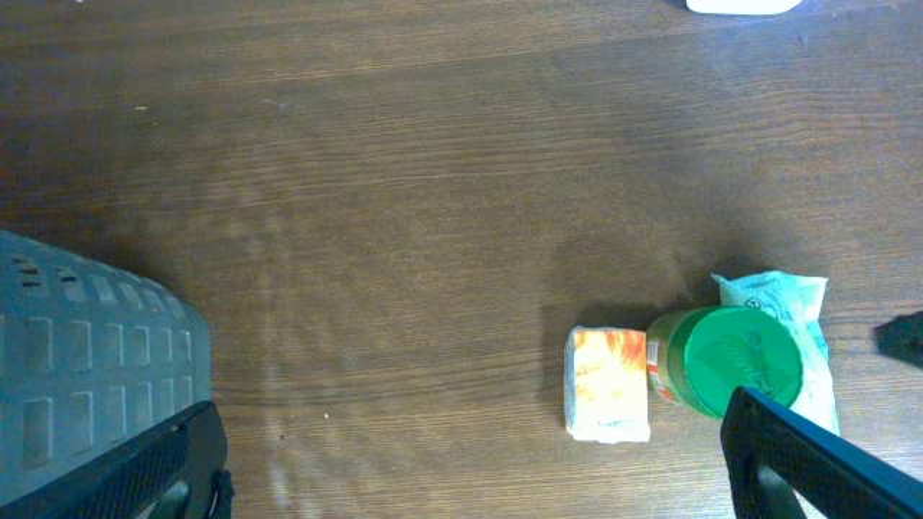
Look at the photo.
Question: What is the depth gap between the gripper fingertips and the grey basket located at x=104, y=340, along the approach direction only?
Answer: About 126 mm.

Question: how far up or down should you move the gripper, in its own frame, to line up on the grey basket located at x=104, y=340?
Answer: Go 71 mm down.

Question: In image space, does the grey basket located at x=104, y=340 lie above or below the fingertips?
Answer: In the 2D image, the grey basket located at x=104, y=340 is above the fingertips.

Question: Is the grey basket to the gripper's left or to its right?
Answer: From what I can see, left.

